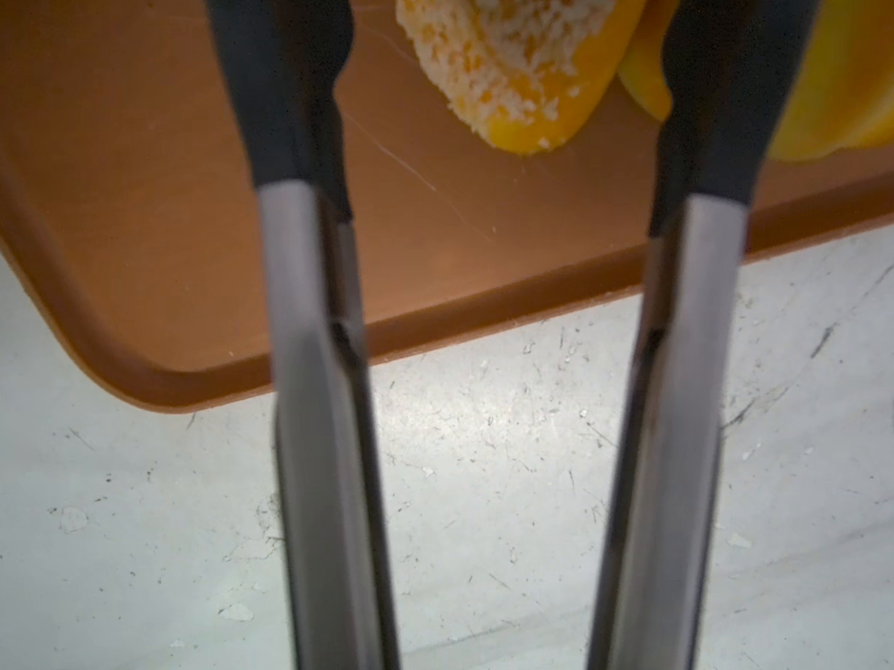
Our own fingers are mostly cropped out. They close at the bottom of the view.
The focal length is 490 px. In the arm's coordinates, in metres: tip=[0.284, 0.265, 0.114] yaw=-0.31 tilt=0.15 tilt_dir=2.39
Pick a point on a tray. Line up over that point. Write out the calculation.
Tray: at (136, 210)
Spot straight below the gripper: (516, 407)
Gap right in the image: about -0.125 m
Gap up in the image: about 0.065 m
Image right, in the arm's axes = (cos(yaw), sin(yaw)) = (cos(-0.31), sin(-0.31)) = (0.952, -0.305)
Image up, in the arm's axes = (-sin(yaw), cos(yaw)) = (0.305, 0.952)
Move = gap right * image right + gap up * image up = -0.125 * (0.952, -0.305) + 0.065 * (0.305, 0.952) = (-0.099, 0.100) m
Goal = tip + move = (0.284, 0.265) + (-0.099, 0.100) = (0.185, 0.365) m
Distance to move = sqrt((-0.099)^2 + 0.100^2) = 0.141 m
Lined up already (within 0.02 m)? 0.141 >= 0.02, so no
